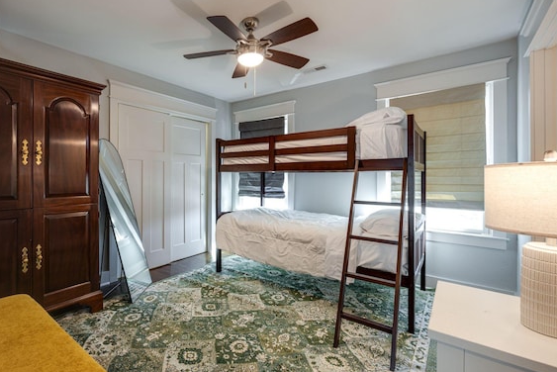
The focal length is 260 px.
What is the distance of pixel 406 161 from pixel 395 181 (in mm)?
1377

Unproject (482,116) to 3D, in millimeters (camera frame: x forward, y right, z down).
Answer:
(2928, 2152, -744)

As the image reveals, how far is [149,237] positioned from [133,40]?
2.42 m

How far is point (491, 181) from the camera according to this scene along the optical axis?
116 cm

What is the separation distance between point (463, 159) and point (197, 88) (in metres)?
3.66

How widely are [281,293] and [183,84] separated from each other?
3.19 metres

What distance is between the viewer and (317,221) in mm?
3057

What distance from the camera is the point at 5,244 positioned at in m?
1.85

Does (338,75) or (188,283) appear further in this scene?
(338,75)

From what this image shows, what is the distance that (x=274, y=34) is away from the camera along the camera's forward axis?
6.24 ft

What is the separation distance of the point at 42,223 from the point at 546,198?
304 centimetres

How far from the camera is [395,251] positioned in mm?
2204

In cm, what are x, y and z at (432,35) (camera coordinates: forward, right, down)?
(262, 148, -146)

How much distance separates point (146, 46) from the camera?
8.73 feet

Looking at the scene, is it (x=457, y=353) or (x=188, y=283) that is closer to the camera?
(x=457, y=353)

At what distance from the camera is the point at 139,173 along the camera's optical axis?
11.2 ft

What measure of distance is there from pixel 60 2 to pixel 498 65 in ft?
13.2

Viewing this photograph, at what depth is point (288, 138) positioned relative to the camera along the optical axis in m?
2.70

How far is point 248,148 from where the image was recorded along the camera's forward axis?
3037mm

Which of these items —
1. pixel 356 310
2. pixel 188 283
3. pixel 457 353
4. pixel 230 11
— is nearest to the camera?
pixel 457 353

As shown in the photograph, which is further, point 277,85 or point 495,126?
point 277,85

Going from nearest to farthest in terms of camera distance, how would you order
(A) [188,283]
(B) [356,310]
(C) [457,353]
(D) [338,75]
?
(C) [457,353], (B) [356,310], (A) [188,283], (D) [338,75]

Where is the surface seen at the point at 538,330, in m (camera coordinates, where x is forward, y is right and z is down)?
(1.08, 0.99, 0.55)
